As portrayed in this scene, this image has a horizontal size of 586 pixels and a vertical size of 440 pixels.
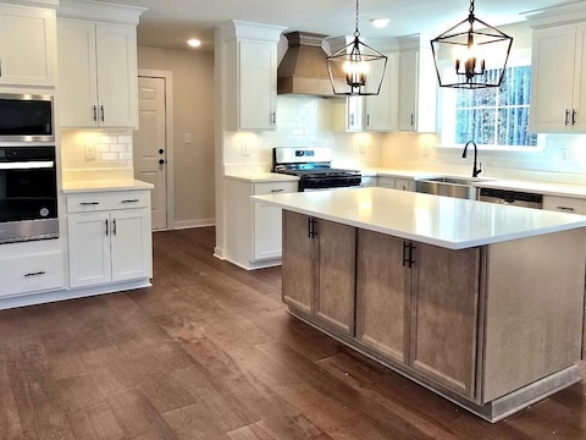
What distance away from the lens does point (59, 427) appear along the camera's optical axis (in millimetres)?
2708

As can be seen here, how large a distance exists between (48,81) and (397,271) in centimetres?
301

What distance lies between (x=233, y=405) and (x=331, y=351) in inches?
33.3

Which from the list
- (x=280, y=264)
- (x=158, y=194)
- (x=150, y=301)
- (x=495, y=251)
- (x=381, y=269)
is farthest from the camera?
(x=158, y=194)

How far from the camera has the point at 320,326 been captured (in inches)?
153

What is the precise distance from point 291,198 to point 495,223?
146cm

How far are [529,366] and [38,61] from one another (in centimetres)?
389

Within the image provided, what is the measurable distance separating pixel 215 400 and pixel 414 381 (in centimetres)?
105

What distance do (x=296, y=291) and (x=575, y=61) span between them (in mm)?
2895

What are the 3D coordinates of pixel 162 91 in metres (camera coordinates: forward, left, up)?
(7.53, 1.66, 1.65)

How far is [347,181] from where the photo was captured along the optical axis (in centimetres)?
599

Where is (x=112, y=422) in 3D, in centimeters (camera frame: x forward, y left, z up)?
(274, 84, -94)

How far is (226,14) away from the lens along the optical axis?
5.21 metres

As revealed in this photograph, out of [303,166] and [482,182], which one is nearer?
[482,182]

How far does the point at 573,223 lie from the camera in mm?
2804

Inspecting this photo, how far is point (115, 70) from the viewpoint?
5024mm

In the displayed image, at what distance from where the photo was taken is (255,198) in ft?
12.6

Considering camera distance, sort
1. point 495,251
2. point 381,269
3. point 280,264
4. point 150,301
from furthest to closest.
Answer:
1. point 280,264
2. point 150,301
3. point 381,269
4. point 495,251

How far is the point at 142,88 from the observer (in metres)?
7.37

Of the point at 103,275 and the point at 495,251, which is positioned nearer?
the point at 495,251

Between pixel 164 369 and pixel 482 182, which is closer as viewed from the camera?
pixel 164 369

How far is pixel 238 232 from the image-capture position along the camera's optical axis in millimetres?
5802

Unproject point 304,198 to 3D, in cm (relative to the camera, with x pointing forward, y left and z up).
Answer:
(388, -8, 14)
